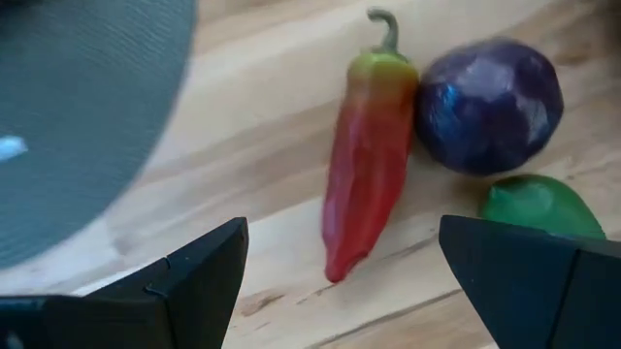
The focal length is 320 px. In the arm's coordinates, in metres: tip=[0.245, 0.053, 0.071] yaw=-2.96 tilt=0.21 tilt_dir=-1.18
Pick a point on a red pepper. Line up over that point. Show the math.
Red pepper: at (364, 166)
Where the gripper would land: (341, 193)
Offset right in the image ≈ 0.011 m
Offset up in the image ≈ 0.015 m
Image right, in the arm's axes = (cos(yaw), sin(yaw)) = (cos(-2.96), sin(-2.96)) = (-0.984, -0.181)
Image up, in the arm's axes = (-sin(yaw), cos(yaw)) = (0.181, -0.984)
Move = offset right × image right + offset up × image up = 0.011 × (-0.984, -0.181) + 0.015 × (0.181, -0.984) = (-0.008, -0.017) m
New position = tip + move = (0.245, 0.053) + (-0.008, -0.017) = (0.237, 0.036) m
Length of the move = √((-0.008)² + (-0.017)²) = 0.019 m
Lined up before moving (within 0.02 m)? 0.019 < 0.02, so yes
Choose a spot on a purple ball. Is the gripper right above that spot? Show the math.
Purple ball: at (488, 105)
Where the gripper would land: (341, 193)
Offset right in the image ≈ 0.061 m
Offset up in the image ≈ 0.045 m
Image right, in the arm's axes = (cos(yaw), sin(yaw)) = (cos(-2.96), sin(-2.96)) = (-0.984, -0.181)
Image up, in the arm's axes = (-sin(yaw), cos(yaw)) = (0.181, -0.984)
Move = offset right × image right + offset up × image up = 0.061 × (-0.984, -0.181) + 0.045 × (0.181, -0.984) = (-0.052, -0.055) m
New position = tip + move = (0.245, 0.053) + (-0.052, -0.055) = (0.193, -0.002) m
Length of the move = √((-0.052)² + (-0.055)²) = 0.076 m
Lined up (within 0.02 m)? 0.076 ≥ 0.02, so no
